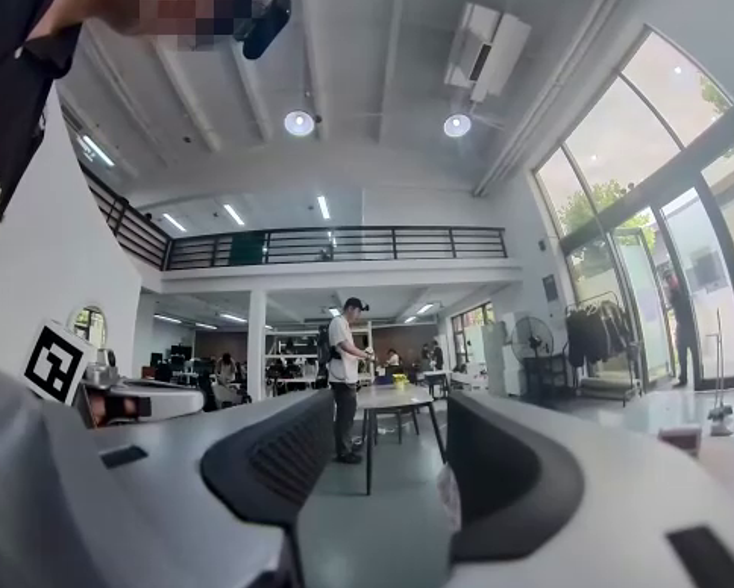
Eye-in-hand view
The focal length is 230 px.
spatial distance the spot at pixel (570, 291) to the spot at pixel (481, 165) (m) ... 4.04
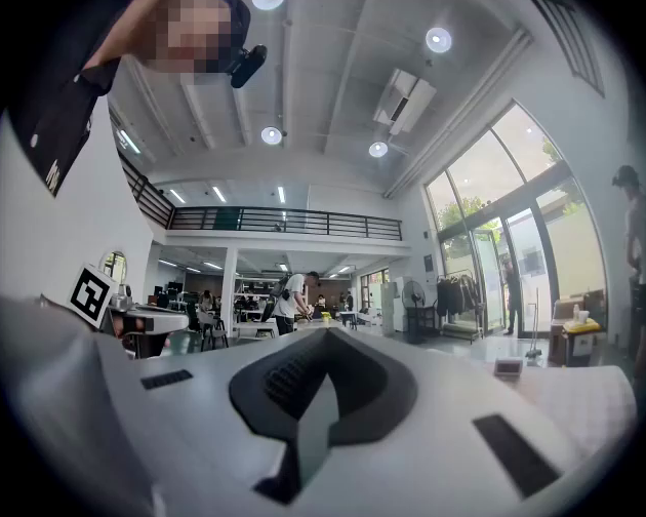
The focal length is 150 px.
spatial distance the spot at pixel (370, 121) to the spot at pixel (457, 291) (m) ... 5.30
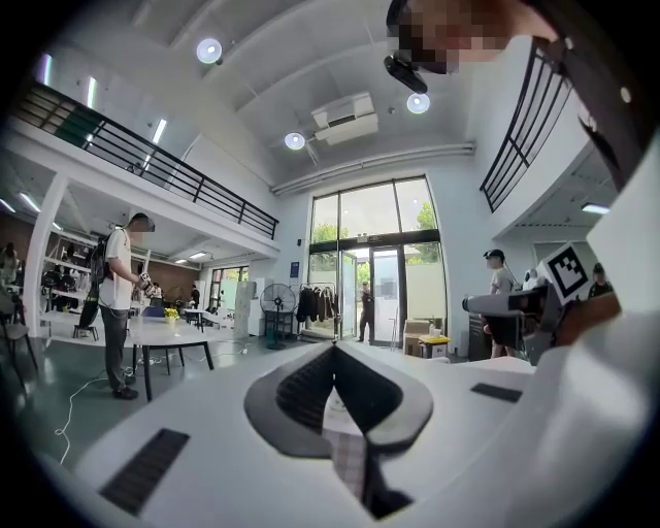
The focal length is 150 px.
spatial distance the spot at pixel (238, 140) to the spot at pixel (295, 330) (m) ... 5.91
